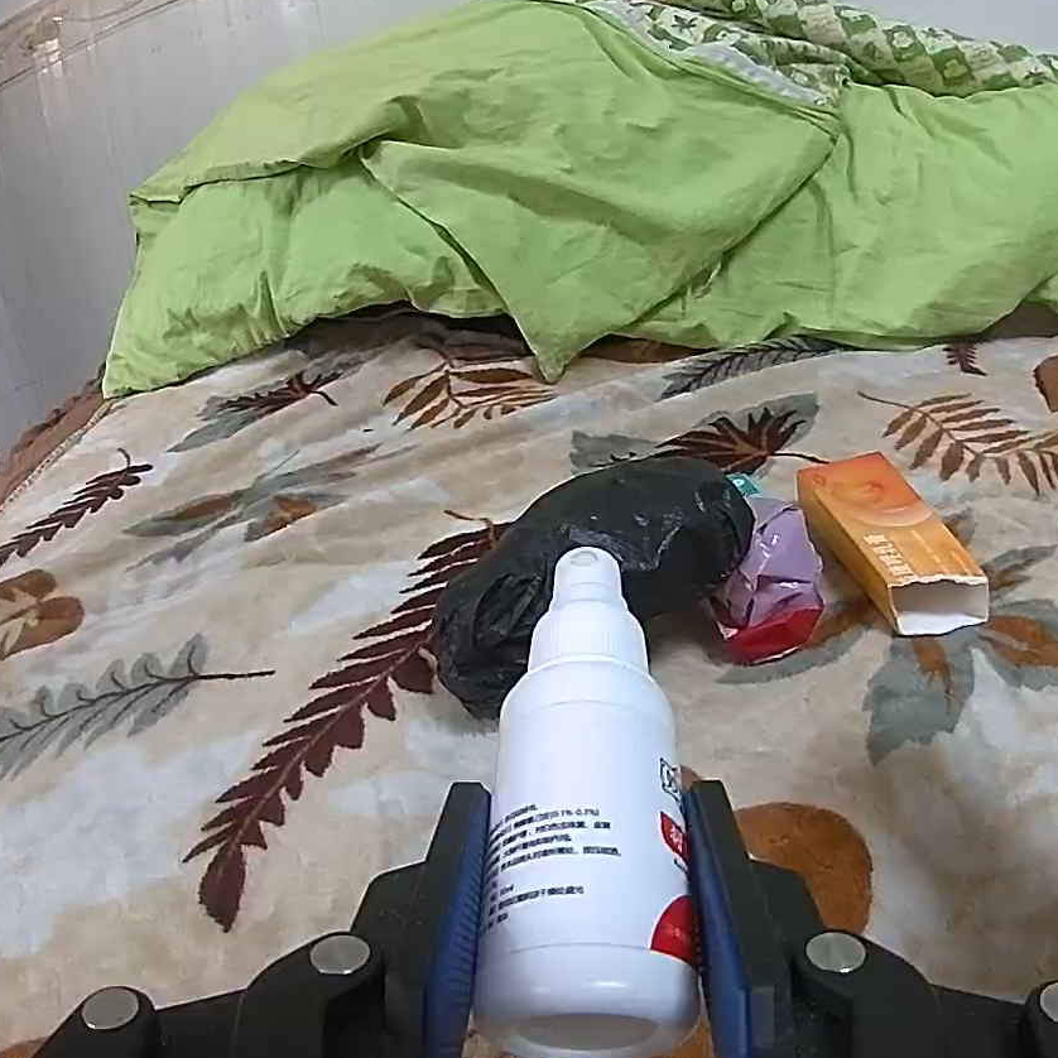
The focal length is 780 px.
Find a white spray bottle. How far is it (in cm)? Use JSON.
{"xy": [587, 933], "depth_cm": 8.7}
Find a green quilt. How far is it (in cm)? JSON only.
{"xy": [700, 158], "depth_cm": 54.4}
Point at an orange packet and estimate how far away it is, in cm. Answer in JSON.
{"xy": [860, 506], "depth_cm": 32.4}
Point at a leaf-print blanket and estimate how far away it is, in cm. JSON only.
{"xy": [152, 722], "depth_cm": 27.4}
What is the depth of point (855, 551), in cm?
30.6
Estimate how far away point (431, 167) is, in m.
0.511
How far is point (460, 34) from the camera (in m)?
0.559
